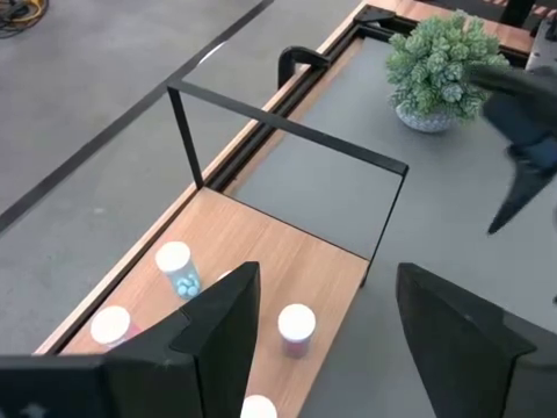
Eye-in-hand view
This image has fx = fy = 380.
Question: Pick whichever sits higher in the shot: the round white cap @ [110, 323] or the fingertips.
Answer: The fingertips

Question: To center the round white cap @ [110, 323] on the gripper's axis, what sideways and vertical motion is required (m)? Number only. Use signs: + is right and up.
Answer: -0.141, -0.108

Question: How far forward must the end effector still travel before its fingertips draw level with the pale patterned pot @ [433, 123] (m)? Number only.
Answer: 0.408

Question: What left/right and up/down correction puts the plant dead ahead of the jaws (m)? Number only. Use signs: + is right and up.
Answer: 0.165, 0.091

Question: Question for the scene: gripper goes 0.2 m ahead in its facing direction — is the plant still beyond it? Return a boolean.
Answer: True

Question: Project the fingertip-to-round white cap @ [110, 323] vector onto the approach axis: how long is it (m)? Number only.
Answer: 0.123

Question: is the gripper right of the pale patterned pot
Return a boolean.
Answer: False

